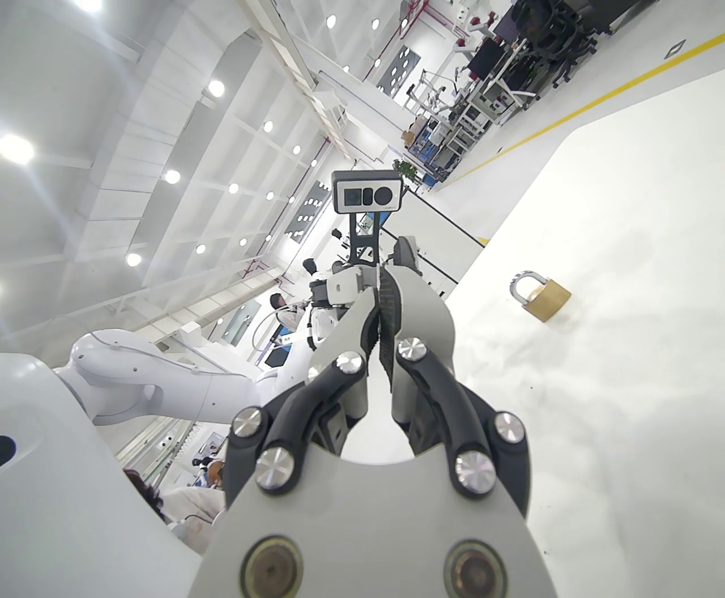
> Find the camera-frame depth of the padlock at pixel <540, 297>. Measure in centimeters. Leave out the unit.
29.2
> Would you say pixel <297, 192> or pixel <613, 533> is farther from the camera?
pixel <297, 192>
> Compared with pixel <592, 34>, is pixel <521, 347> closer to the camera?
yes
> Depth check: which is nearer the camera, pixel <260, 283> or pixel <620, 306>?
pixel <620, 306>
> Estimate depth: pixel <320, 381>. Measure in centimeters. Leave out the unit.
8.0
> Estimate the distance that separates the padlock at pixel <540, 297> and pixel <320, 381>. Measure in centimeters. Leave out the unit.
29.5
